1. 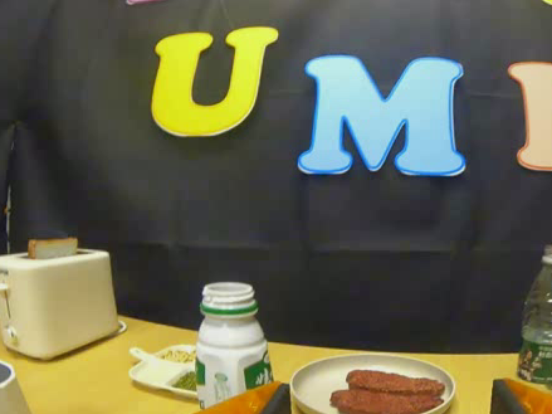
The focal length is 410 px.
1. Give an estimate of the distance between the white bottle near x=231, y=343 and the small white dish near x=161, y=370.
11.5 in
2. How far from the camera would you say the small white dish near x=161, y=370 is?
19.3 in
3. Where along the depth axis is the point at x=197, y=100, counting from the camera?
37.1 in
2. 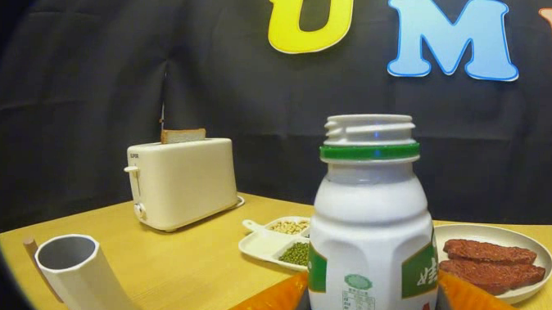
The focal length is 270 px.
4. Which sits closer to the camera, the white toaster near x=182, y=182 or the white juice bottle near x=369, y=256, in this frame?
the white juice bottle
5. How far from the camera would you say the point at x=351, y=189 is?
3.5 in
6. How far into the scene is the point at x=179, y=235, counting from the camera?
17.2 in
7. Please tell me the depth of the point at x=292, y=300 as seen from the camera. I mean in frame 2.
4.2 in
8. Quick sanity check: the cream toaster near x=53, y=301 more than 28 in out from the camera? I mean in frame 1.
nope
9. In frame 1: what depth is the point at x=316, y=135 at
34.0 in
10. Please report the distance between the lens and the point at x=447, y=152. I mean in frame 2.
21.7 in
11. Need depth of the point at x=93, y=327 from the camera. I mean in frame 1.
24.2 in
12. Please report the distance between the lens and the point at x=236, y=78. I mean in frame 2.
33.6 in
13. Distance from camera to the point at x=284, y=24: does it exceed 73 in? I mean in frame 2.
nope
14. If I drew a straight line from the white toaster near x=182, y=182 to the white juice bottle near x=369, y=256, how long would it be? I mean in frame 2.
16.7 in
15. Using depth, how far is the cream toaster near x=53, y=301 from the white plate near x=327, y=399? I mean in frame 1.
16.7 in
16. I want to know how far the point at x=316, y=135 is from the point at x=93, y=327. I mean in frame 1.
24.0 in
